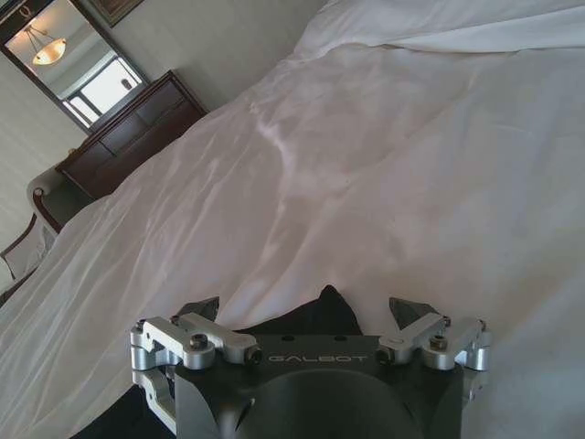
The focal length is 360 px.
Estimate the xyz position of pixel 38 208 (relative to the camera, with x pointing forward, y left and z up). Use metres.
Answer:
(2.487, 1.745, 0.103)

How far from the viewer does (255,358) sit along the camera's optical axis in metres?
0.124

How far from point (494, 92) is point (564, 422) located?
9.07 inches

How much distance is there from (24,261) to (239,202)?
3.544m

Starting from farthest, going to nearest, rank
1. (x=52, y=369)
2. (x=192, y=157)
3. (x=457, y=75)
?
1. (x=192, y=157)
2. (x=52, y=369)
3. (x=457, y=75)

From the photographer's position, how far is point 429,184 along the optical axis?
0.817ft

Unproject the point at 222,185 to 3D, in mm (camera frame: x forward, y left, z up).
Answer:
(542, 99, 57)

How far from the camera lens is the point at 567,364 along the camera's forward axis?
0.138m

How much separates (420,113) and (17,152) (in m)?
3.564

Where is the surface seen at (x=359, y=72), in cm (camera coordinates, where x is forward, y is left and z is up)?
(52.0, -10.5, 21.9)

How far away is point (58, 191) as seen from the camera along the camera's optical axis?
265.0 cm

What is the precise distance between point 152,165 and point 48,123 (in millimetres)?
2315

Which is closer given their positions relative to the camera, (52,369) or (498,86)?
(498,86)

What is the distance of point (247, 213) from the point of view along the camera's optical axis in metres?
0.432

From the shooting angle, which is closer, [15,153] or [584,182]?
[584,182]

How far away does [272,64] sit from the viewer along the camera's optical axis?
312.1 cm

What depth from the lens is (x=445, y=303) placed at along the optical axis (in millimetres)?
187

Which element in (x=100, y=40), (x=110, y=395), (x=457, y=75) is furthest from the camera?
(x=100, y=40)

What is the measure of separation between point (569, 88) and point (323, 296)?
0.211 m

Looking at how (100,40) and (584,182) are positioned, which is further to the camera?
(100,40)

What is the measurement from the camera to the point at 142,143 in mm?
2705

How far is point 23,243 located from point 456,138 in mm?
3732

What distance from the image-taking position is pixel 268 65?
311.7 cm
